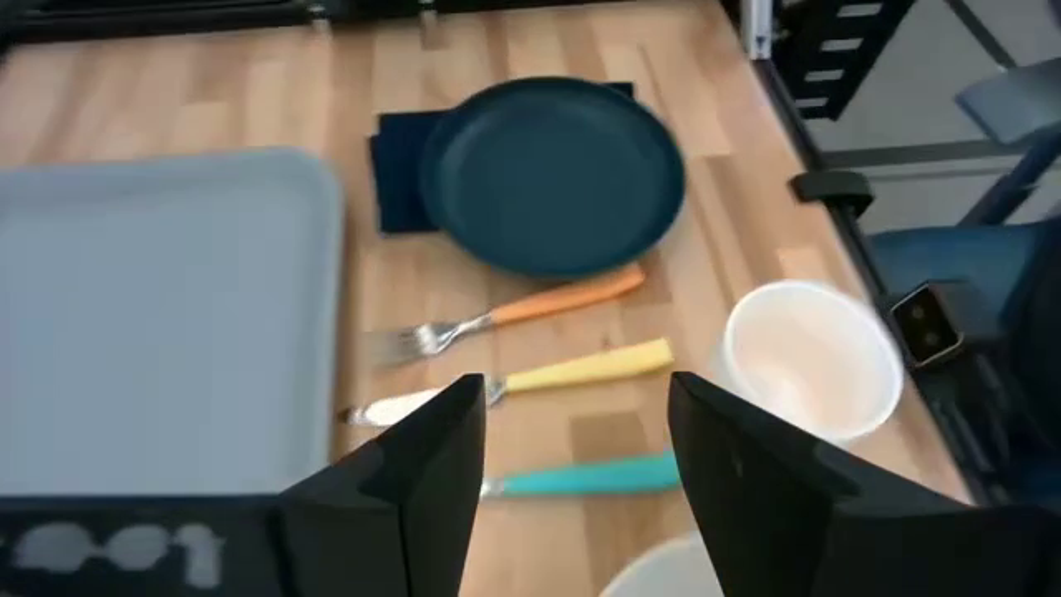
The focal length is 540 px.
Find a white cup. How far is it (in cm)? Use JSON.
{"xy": [808, 362], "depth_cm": 27.2}
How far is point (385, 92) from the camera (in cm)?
49.7
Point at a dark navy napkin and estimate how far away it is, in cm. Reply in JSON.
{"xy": [395, 143], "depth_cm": 45.0}
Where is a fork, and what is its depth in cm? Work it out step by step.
Pixel: (415, 342)
Edges: (375, 351), (641, 280)
Apparent size = sqrt((641 - 375)^2 + (351 - 280)^2) = 275 px
Actual size: about 19.2 cm
Distance from the camera = focal length * actual size / apparent size = 540 * 19.2 / 275 = 37.7 cm
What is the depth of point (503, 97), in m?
0.445
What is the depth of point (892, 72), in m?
1.808
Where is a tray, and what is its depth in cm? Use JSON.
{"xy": [171, 257], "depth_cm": 40.0}
